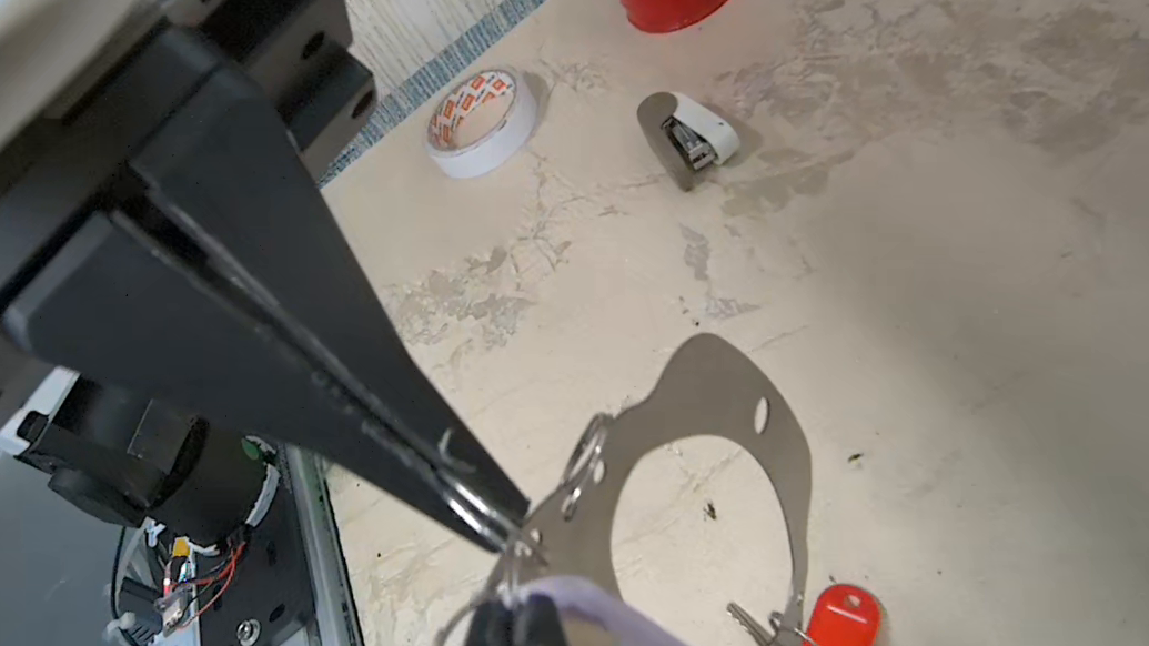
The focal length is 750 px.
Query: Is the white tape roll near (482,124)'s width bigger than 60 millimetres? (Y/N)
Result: Y
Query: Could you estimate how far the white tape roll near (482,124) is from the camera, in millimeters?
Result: 571
